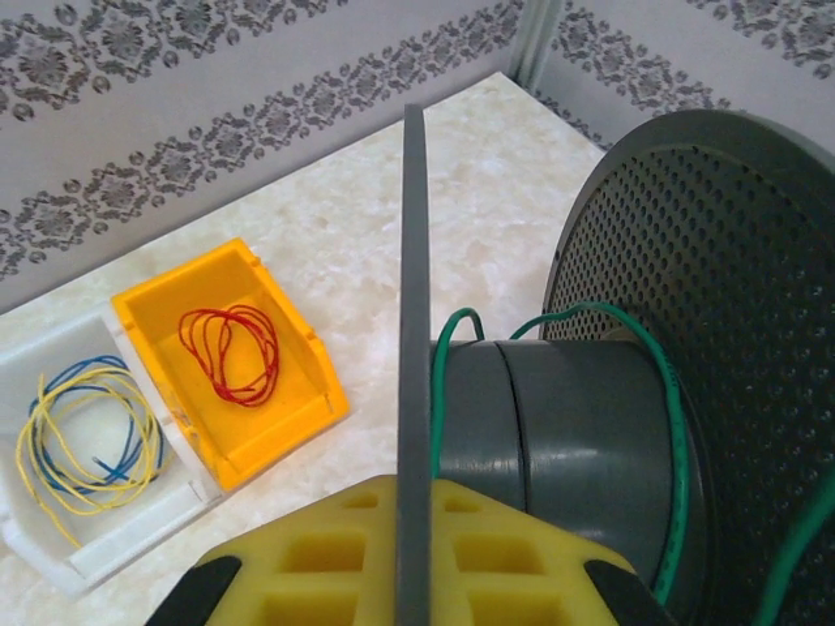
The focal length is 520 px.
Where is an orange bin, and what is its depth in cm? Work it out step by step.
Position in the image: (236, 440)
Opposite edges: (176, 269), (291, 448)
Span in pixels = √((291 − 176)² + (448 − 269)²) = 213 px
Real span ≈ 18.2 cm
Depth = focal length × real span ÷ span in pixels = 520 × 18.2 ÷ 213 = 44.4 cm
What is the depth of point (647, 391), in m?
0.126
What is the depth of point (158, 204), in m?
0.526
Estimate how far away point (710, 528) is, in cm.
11.0
